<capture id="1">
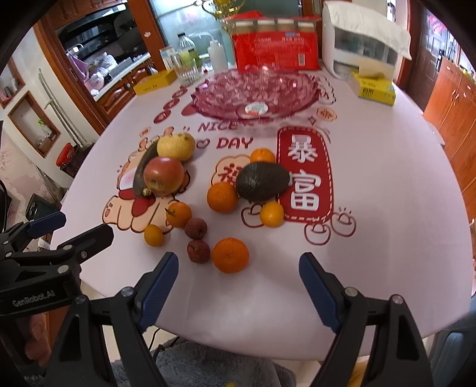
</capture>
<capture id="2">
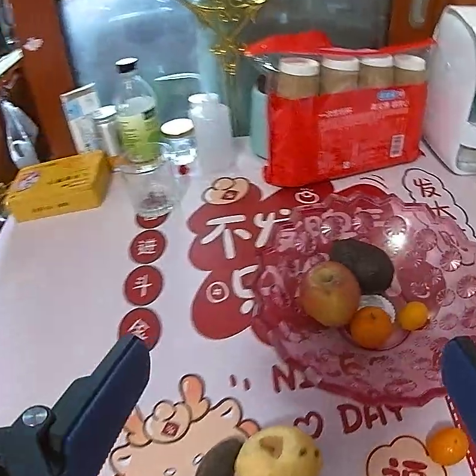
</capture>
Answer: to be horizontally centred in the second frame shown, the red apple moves left.
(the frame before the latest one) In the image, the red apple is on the left.
